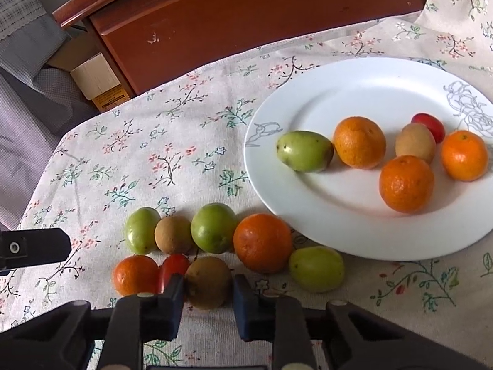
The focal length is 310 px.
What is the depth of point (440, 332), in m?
0.108
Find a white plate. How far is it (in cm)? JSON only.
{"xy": [355, 229], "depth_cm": 15.3}
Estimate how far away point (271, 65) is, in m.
0.300
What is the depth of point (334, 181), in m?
0.184
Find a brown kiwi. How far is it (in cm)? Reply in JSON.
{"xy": [207, 283], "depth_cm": 14.0}
